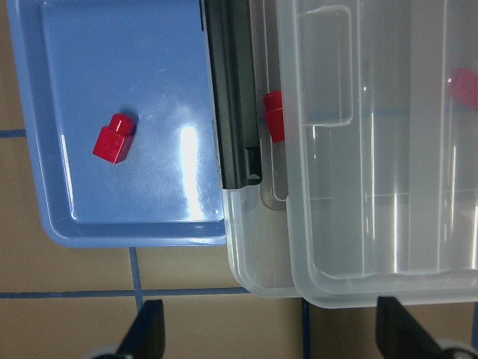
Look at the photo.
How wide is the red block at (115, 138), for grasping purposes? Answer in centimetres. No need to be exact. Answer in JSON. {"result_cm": 4}
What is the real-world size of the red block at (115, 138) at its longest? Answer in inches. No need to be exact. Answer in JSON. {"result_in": 2}
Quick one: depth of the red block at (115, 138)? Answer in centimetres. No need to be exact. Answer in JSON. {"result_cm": 42}
